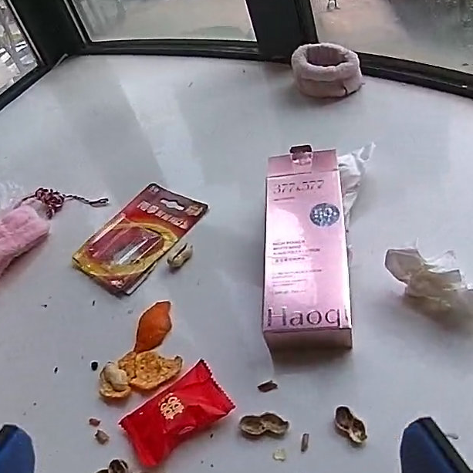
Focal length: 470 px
Operator: What's the pink sunscreen box's width (m)? Format: JSON
Robot: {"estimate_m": 0.057}
Operator: Report the depth value at the pink sunscreen box. Measure in m. Format: JSON
Robot: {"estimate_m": 0.321}
